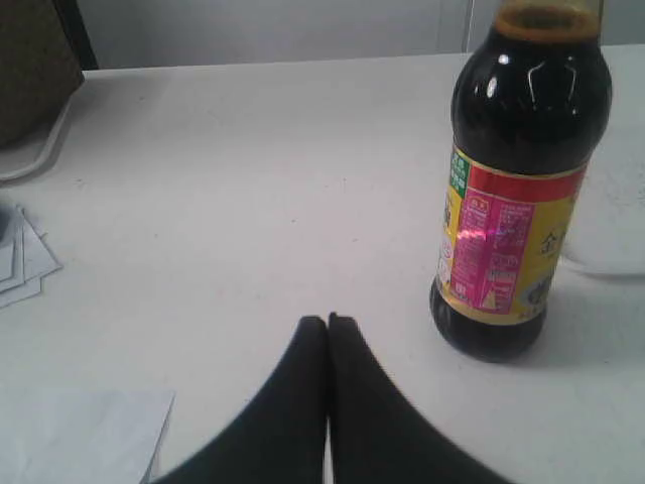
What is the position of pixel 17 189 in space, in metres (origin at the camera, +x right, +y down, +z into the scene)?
(-0.284, -0.029, 0.469)

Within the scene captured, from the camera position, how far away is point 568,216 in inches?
9.22

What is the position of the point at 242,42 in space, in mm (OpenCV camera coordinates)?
(-170, -383, 1080)

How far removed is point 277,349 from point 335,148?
24.7 cm

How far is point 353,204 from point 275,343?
0.508 ft

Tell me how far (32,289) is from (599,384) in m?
0.37

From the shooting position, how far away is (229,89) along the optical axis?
2.049 feet

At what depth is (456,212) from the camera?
0.25 metres

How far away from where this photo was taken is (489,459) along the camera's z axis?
0.25 meters

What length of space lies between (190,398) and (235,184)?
0.22 metres

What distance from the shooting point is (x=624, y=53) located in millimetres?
632

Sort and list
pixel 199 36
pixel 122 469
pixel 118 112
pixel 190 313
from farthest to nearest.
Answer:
1. pixel 199 36
2. pixel 118 112
3. pixel 190 313
4. pixel 122 469

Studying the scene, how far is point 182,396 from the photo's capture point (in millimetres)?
285

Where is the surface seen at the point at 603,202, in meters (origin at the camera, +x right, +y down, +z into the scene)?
(0.228, -0.014, 0.404)

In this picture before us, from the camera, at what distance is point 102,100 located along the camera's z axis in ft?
2.03

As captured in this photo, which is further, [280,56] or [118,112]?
[280,56]

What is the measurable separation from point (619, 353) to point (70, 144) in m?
0.53

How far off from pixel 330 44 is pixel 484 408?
3.125 ft

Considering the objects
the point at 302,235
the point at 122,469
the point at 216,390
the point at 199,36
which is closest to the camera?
the point at 122,469

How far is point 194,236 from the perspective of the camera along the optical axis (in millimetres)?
401

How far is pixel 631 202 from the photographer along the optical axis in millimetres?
401

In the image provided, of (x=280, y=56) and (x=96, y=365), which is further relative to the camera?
(x=280, y=56)
